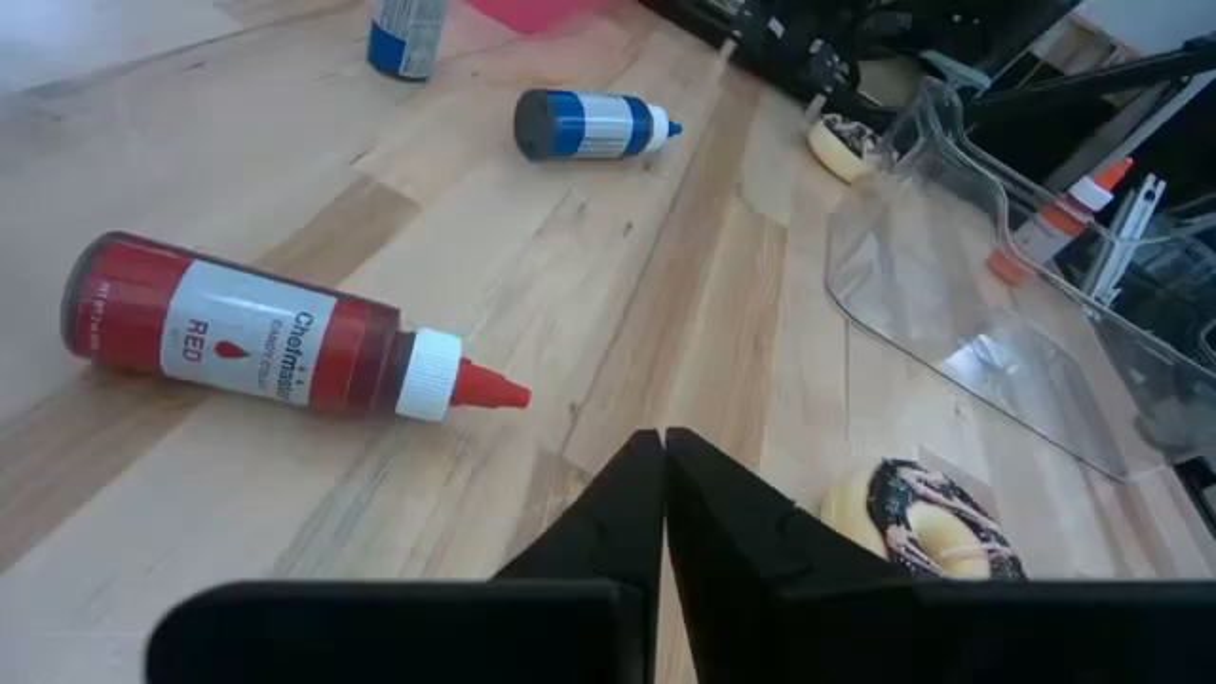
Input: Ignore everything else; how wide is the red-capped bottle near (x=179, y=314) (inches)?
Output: 1.3
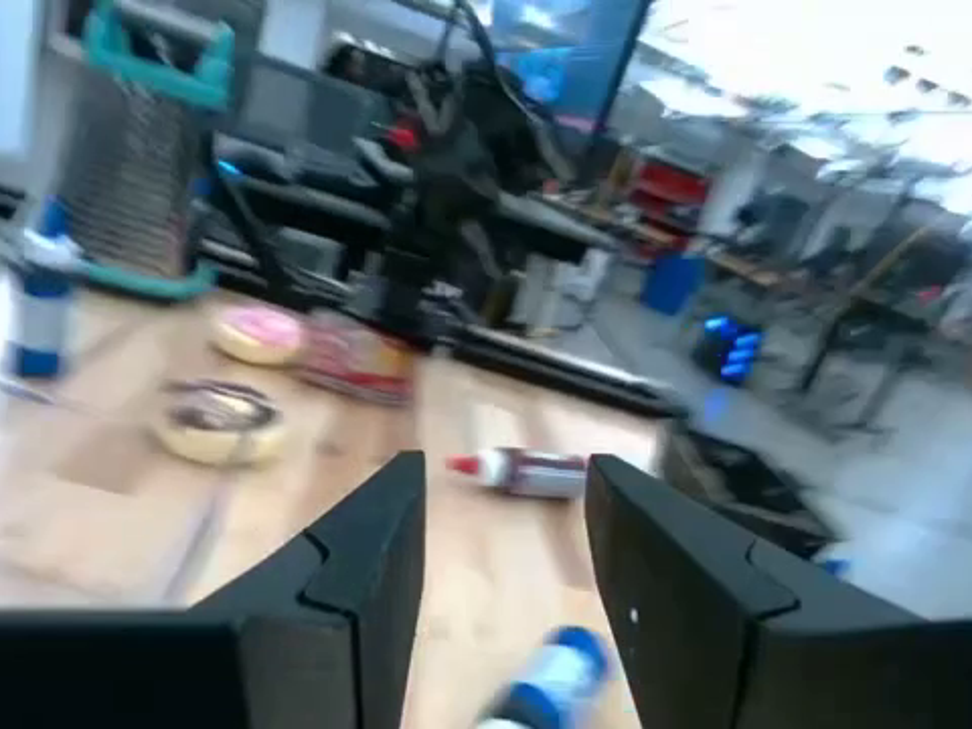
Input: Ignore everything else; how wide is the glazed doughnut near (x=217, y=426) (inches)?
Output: 3.0
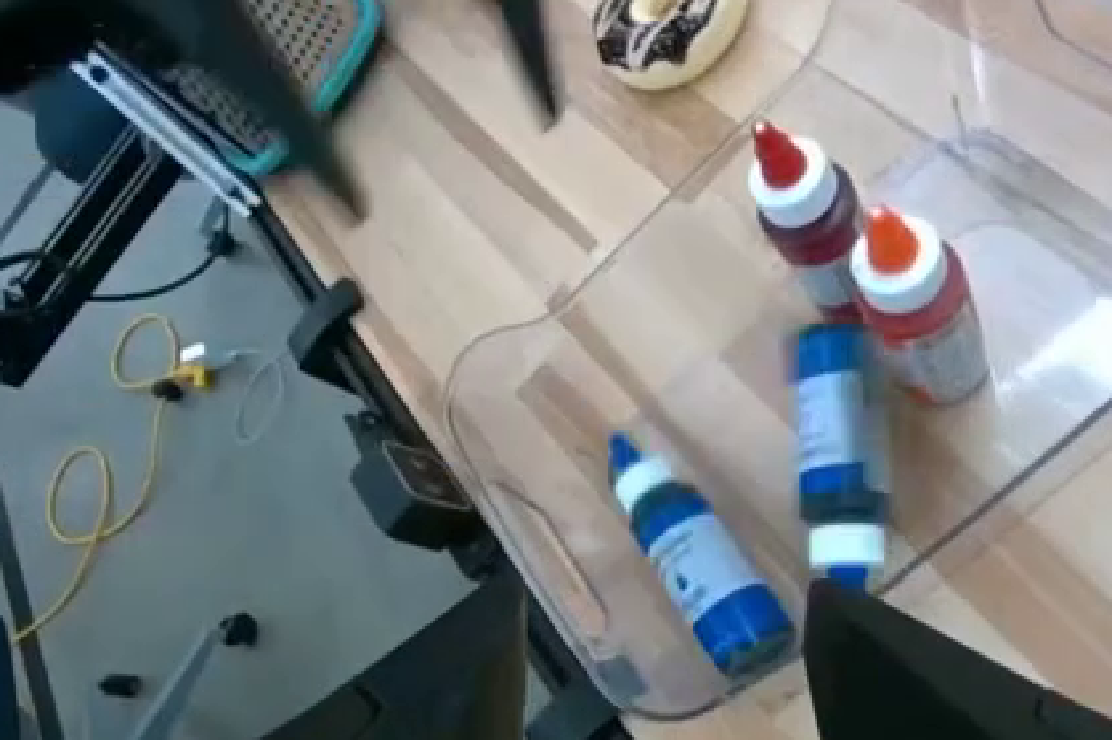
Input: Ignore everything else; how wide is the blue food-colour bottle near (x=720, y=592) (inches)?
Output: 1.3
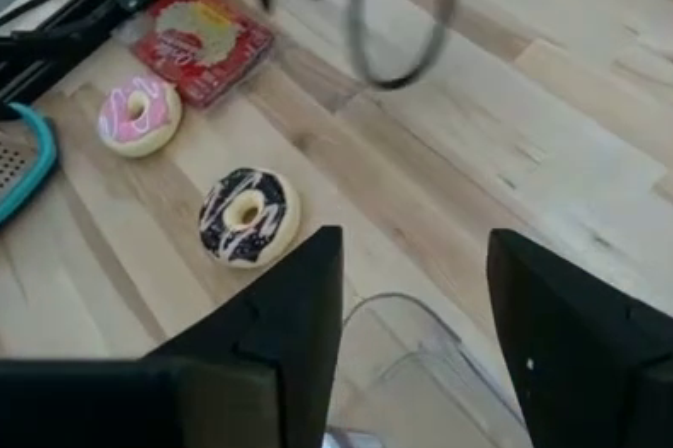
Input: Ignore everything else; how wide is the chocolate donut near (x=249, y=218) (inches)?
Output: 3.2
